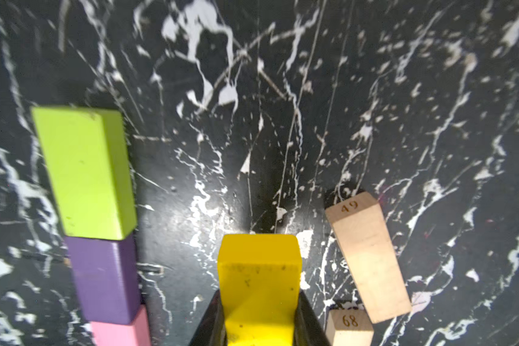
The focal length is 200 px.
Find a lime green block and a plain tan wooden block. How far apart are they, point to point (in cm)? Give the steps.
Lime green block: pixel (81, 135), depth ≈ 8.9 cm
Plain tan wooden block: pixel (355, 217), depth ≈ 10.2 cm
Gap in the image plane ≈ 13.0 cm
Depth gap = 10.2 - 8.9 = 1.3 cm
Total distance = √(gap in the image plane² + depth gap²) = √(13.0² + 1.3²) = 13.1 cm
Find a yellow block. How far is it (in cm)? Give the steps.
Position in the image: (258, 260)
Edge pixels: (221, 298), (297, 298)
Apparent size = 297 - 221 = 76 px
Actual size ≈ 2.9 cm
Depth = focal length × actual size / apparent size = 200 × 2.9 / 76 = 7.6 cm
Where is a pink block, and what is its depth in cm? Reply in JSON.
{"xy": [123, 342], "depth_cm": 13.5}
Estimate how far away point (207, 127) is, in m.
0.102
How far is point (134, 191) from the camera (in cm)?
11.4
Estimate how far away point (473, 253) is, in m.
0.125
